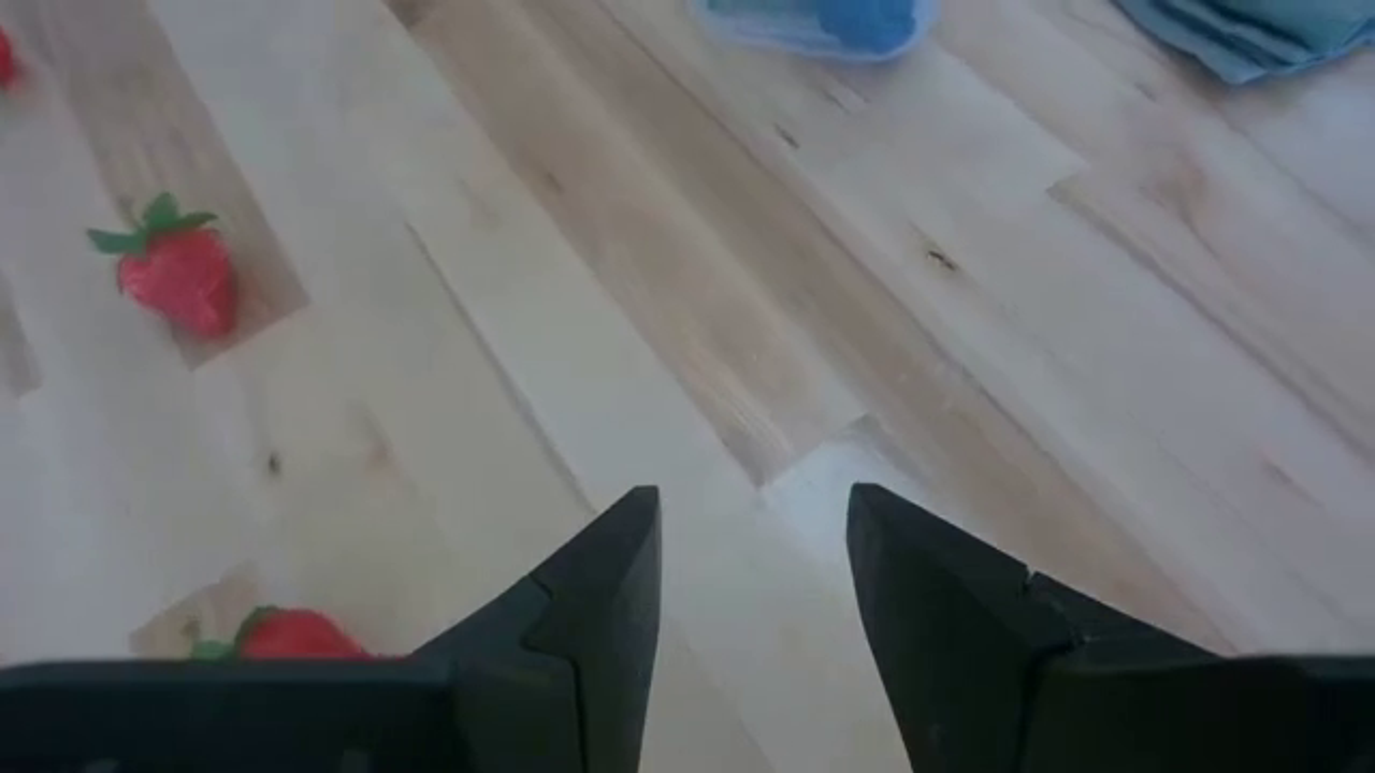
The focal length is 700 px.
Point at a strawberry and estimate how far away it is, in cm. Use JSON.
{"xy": [175, 271], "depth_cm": 22.6}
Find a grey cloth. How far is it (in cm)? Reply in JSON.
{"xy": [1257, 39], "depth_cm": 26.6}
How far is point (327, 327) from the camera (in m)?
0.242
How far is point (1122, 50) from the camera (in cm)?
28.2
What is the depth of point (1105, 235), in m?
0.246
